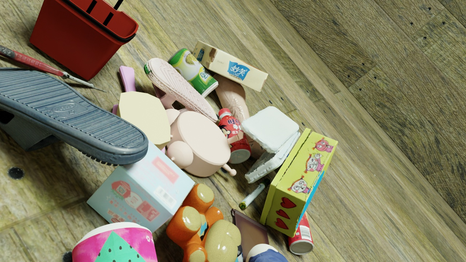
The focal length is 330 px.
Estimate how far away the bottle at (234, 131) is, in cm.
77.3
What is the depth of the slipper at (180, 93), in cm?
71.3
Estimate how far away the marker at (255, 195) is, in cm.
72.9
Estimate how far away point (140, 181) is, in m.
0.423
